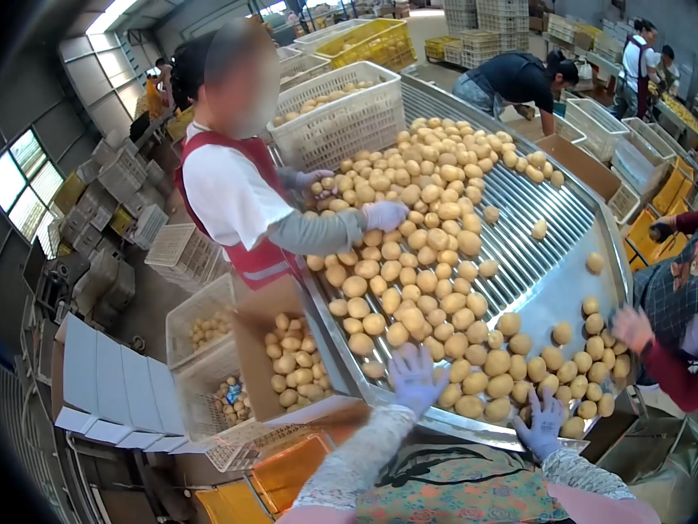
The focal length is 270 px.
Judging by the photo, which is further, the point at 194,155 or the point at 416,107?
the point at 416,107

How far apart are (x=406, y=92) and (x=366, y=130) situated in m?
0.623

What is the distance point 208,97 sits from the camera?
1.429ft

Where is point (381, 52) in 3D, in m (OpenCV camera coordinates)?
(0.153, -1.177, 1.172)

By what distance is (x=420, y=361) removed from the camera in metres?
0.571

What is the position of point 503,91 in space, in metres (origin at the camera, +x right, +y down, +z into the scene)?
(0.828, -0.937, 1.073)

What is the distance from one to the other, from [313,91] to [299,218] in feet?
2.569

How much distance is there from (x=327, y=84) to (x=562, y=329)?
4.186 feet

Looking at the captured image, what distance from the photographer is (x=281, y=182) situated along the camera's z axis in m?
0.888

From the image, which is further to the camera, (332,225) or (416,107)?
(416,107)

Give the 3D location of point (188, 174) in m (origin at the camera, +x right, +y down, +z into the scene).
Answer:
(-0.397, -0.207, 0.546)

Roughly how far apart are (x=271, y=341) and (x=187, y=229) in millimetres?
1236

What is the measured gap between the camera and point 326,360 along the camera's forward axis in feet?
2.285

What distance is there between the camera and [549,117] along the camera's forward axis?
1100mm

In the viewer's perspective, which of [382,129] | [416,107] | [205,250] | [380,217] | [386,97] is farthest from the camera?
[205,250]

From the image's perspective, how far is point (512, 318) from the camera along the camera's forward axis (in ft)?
1.864

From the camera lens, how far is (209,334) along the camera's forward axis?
4.474 feet

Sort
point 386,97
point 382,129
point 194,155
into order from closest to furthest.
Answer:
point 194,155
point 386,97
point 382,129

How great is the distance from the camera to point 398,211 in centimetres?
71.8

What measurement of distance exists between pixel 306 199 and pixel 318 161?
168 mm

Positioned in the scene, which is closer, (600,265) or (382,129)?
(600,265)

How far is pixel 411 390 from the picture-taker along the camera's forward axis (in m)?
0.518

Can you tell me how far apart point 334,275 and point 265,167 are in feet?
1.174
